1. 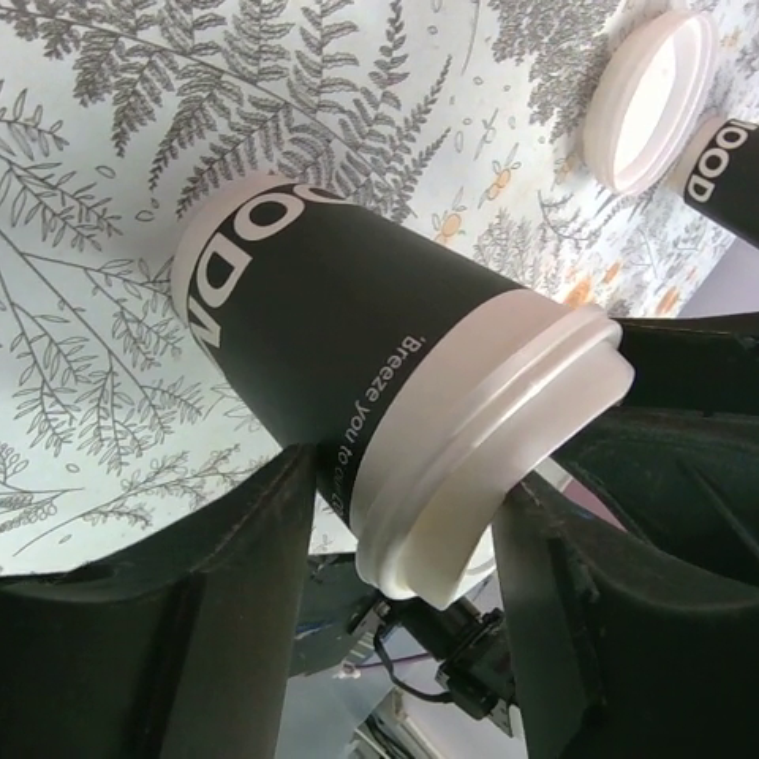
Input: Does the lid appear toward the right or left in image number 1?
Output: right
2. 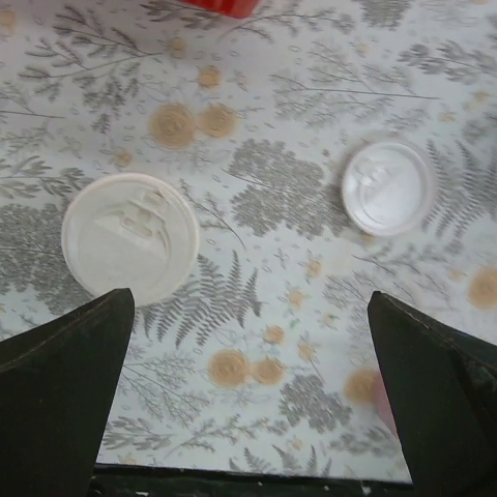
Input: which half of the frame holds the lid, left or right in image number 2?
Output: left
